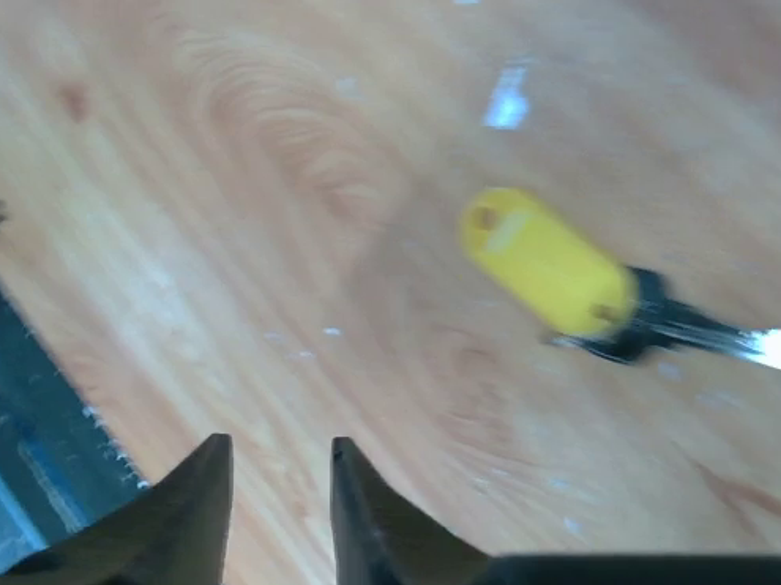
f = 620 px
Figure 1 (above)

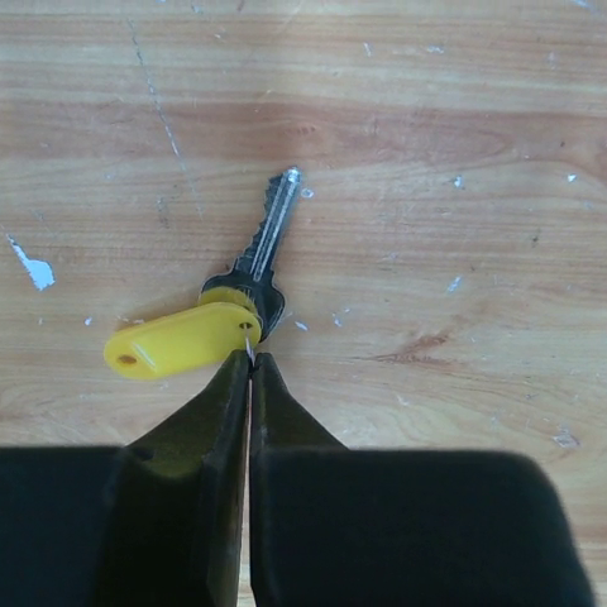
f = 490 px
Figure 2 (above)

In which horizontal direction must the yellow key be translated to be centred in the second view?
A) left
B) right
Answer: B
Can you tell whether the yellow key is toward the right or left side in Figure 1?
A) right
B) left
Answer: A
